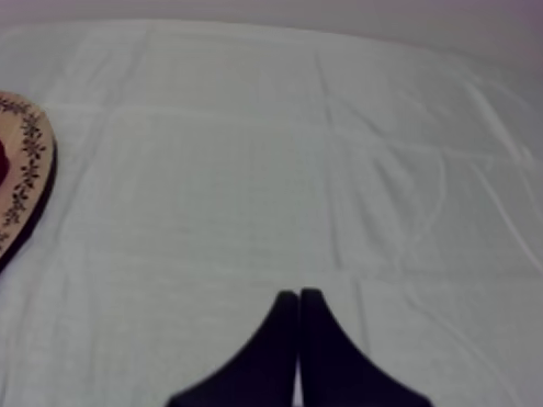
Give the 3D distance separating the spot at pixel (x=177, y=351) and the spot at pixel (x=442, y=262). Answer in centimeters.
22.6 cm
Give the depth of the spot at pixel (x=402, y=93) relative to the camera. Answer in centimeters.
51.6 cm
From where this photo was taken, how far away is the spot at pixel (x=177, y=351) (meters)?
0.257 m
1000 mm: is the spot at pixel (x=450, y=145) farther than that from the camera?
no
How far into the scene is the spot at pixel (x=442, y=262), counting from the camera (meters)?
0.339 m
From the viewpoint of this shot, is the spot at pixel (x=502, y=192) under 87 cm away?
yes
